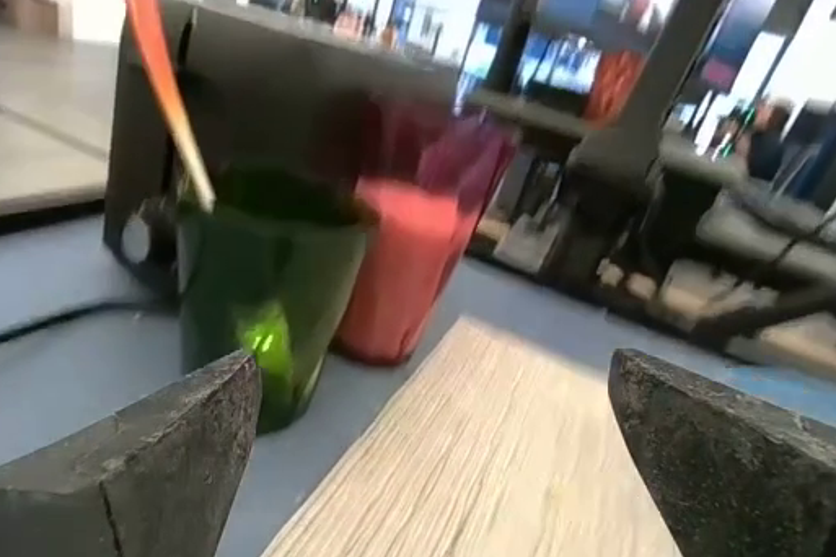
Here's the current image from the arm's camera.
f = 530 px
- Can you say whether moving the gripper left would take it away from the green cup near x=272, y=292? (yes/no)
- no
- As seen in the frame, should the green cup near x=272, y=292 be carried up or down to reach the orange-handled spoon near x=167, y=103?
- up
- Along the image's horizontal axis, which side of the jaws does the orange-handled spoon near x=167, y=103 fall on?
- left
